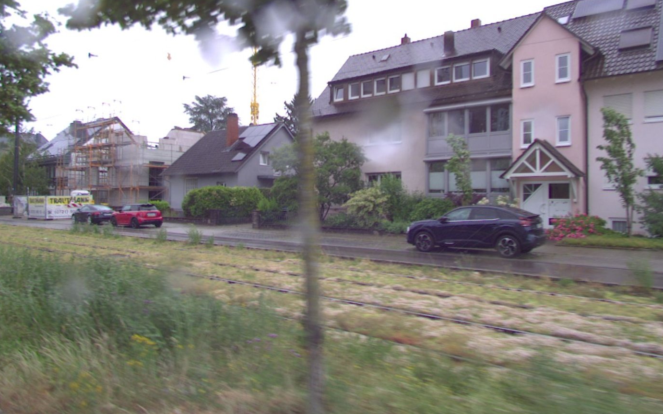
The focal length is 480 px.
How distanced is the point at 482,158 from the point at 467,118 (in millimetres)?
2191

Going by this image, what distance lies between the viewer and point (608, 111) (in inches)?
833

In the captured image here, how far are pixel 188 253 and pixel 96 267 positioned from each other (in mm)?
3616

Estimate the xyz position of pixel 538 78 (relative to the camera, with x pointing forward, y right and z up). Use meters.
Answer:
(22.08, 9.32, 5.65)

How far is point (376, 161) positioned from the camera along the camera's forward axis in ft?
91.7

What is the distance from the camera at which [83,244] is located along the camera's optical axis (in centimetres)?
1807

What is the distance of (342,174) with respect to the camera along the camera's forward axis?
25723 millimetres

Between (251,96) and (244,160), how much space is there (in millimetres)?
40484

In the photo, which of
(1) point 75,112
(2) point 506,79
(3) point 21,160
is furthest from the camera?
(3) point 21,160

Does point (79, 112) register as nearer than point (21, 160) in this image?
Yes

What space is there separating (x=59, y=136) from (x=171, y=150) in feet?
69.4

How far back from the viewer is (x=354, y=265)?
11.8 metres

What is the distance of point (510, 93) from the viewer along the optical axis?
23358 mm

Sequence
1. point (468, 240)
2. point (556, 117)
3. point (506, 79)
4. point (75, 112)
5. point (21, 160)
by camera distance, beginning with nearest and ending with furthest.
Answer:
point (468, 240)
point (556, 117)
point (506, 79)
point (75, 112)
point (21, 160)

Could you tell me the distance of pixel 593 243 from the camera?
17.3m

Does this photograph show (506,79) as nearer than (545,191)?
No

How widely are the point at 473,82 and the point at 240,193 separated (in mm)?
16173

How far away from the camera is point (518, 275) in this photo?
32.5 feet

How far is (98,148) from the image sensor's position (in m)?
45.1

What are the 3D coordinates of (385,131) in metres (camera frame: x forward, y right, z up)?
(28.34, 3.18, 4.35)

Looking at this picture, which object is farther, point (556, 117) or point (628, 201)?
point (556, 117)

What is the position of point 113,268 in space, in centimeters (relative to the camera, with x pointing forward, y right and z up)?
(1106, -515, -141)

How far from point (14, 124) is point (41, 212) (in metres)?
34.7
